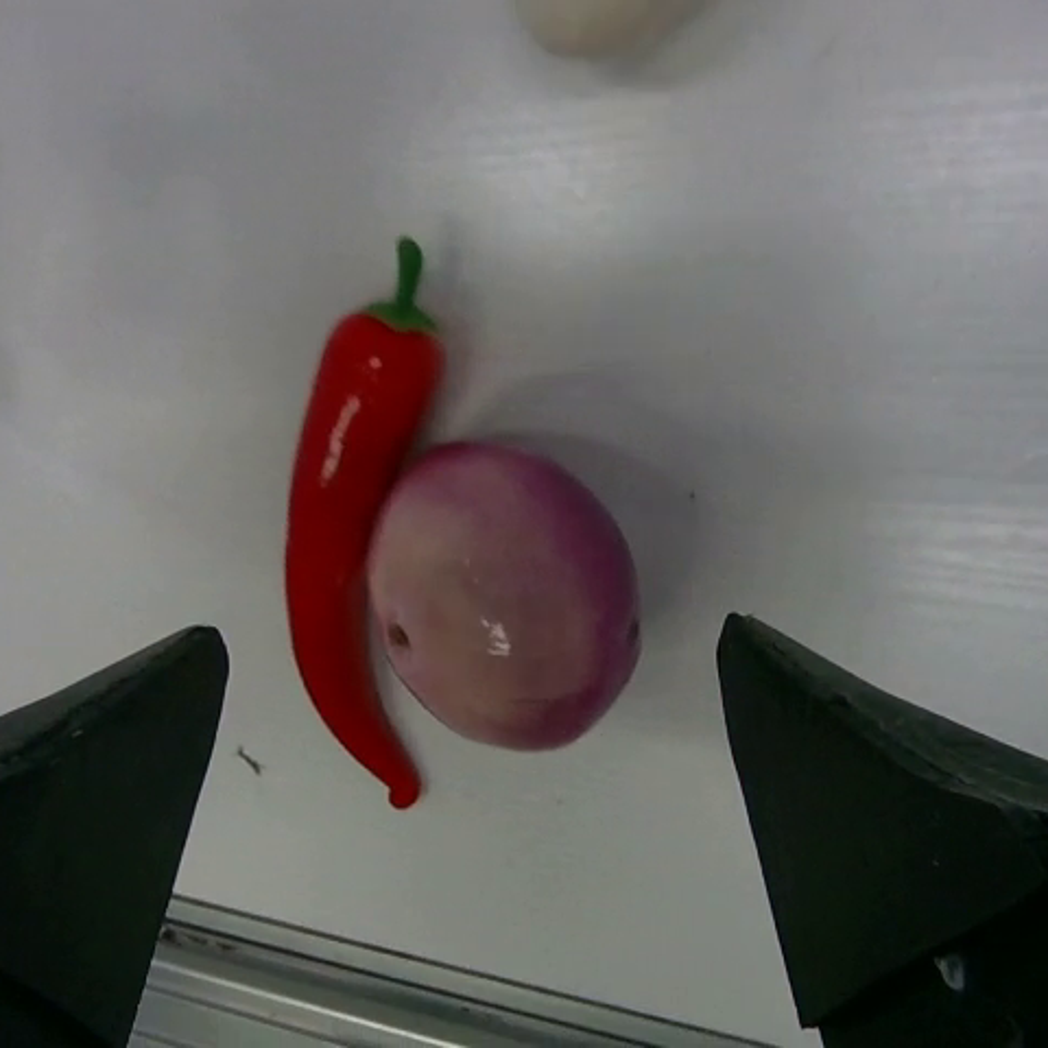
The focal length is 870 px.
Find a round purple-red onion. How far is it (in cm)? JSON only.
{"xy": [503, 573], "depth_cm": 18.7}
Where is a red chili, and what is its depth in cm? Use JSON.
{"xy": [380, 361], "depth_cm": 22.1}
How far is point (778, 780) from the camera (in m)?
0.118
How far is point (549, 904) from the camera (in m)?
0.287
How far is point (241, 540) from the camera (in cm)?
28.1
